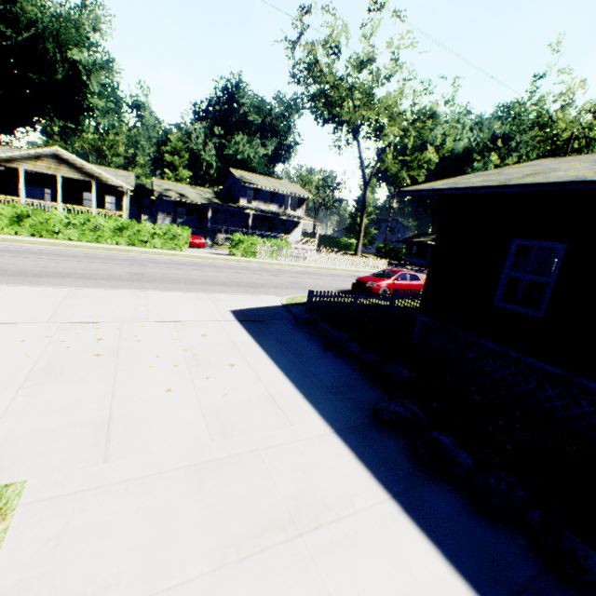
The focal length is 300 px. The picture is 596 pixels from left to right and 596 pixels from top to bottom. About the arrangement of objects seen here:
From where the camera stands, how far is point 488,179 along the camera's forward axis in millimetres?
7301

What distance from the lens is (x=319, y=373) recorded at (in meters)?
6.61

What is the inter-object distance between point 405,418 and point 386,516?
6.02ft

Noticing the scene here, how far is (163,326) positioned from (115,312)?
63.3 inches

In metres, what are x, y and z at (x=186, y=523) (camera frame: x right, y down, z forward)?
(-1.11, 2.26, 2.98)

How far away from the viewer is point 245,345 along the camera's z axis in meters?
7.48

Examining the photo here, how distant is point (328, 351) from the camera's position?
26.1 feet

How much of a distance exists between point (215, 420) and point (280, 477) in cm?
140

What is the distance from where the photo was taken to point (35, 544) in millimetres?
2613

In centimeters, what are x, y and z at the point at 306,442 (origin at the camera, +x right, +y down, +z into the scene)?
(13, 213, 439)

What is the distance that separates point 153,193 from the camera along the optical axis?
1742 inches

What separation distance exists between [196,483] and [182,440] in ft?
2.53

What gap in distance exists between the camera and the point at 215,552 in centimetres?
277

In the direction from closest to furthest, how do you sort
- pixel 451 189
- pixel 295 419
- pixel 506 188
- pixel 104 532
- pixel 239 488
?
1. pixel 104 532
2. pixel 239 488
3. pixel 295 419
4. pixel 506 188
5. pixel 451 189

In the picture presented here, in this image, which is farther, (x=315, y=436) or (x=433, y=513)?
(x=315, y=436)

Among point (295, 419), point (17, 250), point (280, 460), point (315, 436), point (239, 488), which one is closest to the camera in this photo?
point (239, 488)

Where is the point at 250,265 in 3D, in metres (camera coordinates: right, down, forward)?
(-3.49, -2.33, 21.66)

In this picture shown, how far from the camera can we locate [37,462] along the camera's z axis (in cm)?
340

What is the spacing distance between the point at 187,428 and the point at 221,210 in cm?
3935

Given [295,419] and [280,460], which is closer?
[280,460]

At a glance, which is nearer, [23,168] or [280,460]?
[280,460]

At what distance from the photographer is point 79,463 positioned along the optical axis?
3475 millimetres

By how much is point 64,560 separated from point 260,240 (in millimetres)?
23953
